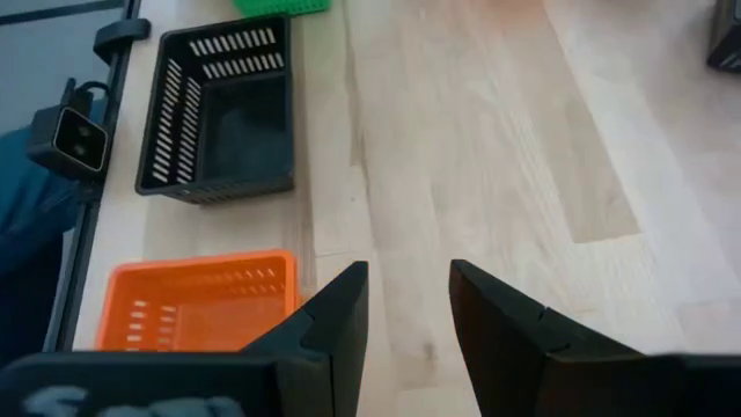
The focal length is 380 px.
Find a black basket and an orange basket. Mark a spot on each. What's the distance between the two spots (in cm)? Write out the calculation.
Black basket: at (217, 148), depth ≈ 32.7 cm
Orange basket: at (199, 305), depth ≈ 26.7 cm
Offset in the image plane ≈ 12.2 cm
Depth offset = 32.7 − 26.7 = 6.0 cm
Total distance = √(offset in the image plane² + depth offset²) = √(12.2² + 6.0²) = 13.6 cm
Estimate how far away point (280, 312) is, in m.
0.261
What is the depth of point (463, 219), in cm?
27.8
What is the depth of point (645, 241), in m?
0.257
